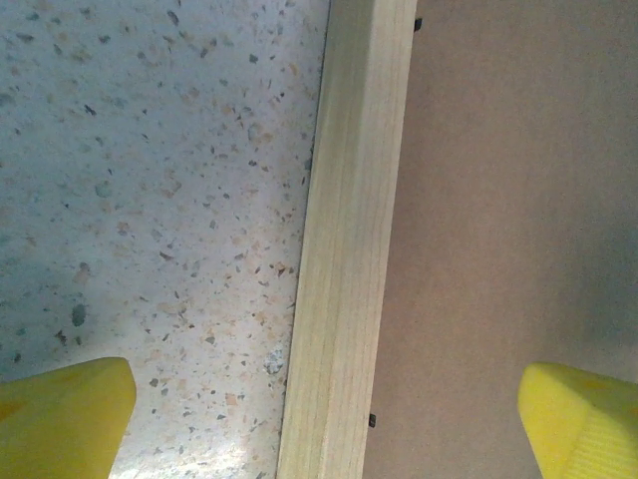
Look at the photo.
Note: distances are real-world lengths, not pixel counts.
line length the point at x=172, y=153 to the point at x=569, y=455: 12 cm.
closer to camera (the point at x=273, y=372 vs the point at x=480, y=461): The point at x=273, y=372.
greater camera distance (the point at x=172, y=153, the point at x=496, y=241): The point at x=496, y=241.
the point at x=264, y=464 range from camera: 14 cm.
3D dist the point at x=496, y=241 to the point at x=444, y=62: 9 cm.
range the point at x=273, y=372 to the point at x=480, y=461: 14 cm.
